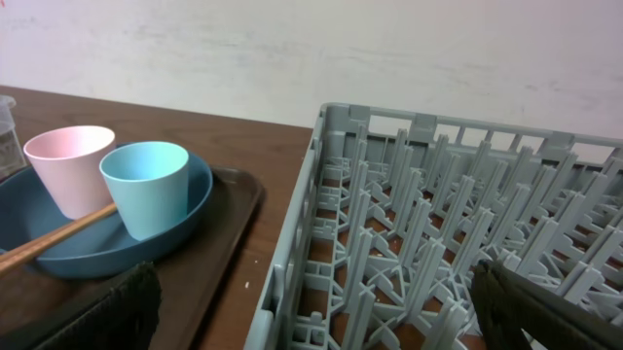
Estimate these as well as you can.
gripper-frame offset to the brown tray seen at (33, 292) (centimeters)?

left by 23.3 cm, down by 13.0 cm, forward by 12.5 cm

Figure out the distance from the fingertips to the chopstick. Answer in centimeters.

24.8 cm

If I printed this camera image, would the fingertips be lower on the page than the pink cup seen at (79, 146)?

yes

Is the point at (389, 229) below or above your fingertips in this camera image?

above

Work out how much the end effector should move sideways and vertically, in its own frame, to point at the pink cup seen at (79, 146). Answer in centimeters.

left by 25.1 cm, down by 4.3 cm

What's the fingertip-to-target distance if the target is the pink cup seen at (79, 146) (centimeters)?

35.6 cm

